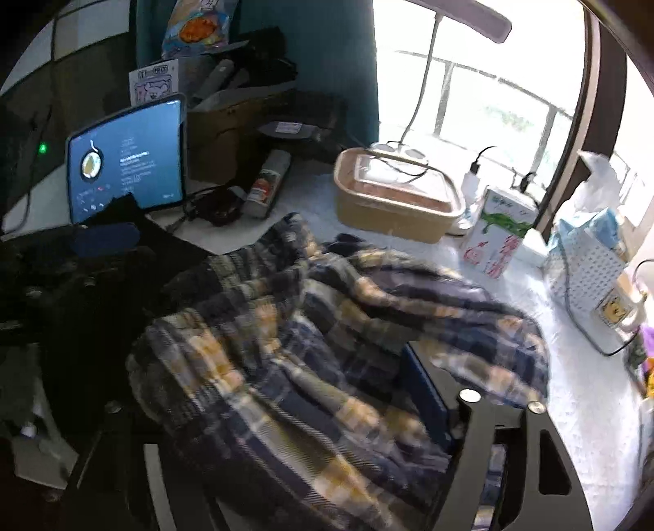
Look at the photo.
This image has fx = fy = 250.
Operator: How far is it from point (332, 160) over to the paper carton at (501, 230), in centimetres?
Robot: 23.4 cm
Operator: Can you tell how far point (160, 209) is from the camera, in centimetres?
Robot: Its depth is about 29.2 cm.
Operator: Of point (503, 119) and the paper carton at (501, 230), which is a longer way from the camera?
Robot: Point (503, 119) lies farther out.
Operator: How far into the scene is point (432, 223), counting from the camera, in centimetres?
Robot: It's roughly 26.6 cm from the lens.
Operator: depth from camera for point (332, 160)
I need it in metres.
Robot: 0.317 m, roughly.
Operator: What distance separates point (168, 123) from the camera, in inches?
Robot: I'd estimate 9.7 in.
